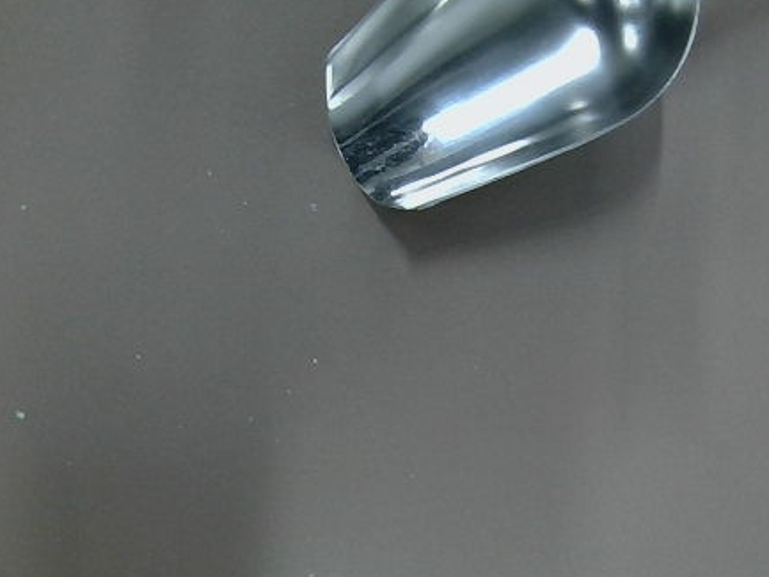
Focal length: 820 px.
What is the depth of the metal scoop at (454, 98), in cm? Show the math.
Actual size ≈ 12.6 cm
Endpoints: (327, 98), (654, 98)
Size in the image = 654 - 327 = 327 px
Distance from the camera = focal length * actual size / size in the image = 820 * 12.6 / 327 = 31.6 cm
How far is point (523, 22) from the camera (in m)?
0.315
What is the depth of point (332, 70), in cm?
31.9
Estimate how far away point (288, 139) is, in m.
0.336
